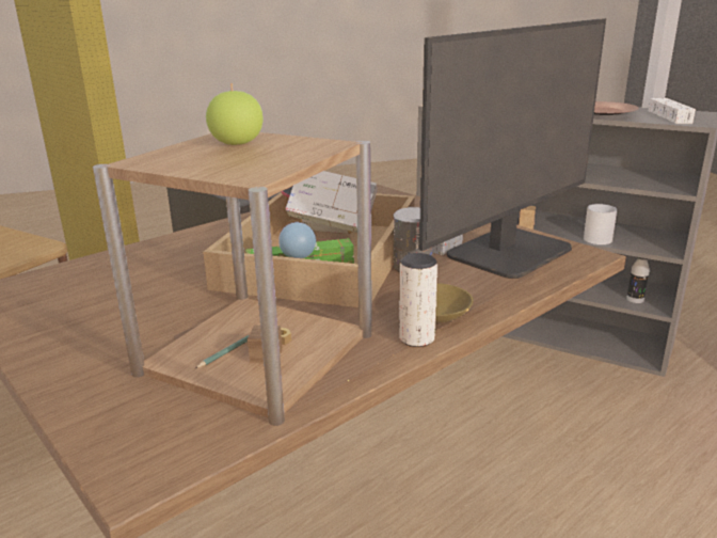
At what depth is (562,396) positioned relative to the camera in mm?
1984

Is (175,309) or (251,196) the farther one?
(175,309)

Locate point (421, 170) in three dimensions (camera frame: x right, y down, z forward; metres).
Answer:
(0.102, -0.158, 1.034)

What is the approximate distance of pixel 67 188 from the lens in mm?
2221

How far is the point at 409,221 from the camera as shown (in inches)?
45.75

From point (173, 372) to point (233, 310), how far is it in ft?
0.628

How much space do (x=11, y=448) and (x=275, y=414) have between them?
136.3 cm

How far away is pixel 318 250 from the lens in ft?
3.948

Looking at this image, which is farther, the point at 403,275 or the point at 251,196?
the point at 403,275

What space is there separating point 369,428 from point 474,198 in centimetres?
93.0

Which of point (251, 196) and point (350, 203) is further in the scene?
point (350, 203)

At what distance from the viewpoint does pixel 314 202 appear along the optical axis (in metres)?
1.292

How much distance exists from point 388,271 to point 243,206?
45.22 inches

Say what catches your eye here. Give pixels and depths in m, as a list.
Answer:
- box [327,200]: 1.291 m
- pencil [223,352]: 0.921 m
- can [417,299]: 0.929 m
- monitor [505,137]: 1.163 m

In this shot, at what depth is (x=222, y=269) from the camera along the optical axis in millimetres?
1132

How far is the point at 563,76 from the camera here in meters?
1.245

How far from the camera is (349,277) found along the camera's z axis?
106.9 centimetres

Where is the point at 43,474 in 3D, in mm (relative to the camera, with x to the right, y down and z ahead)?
(-837, 545, 1687)
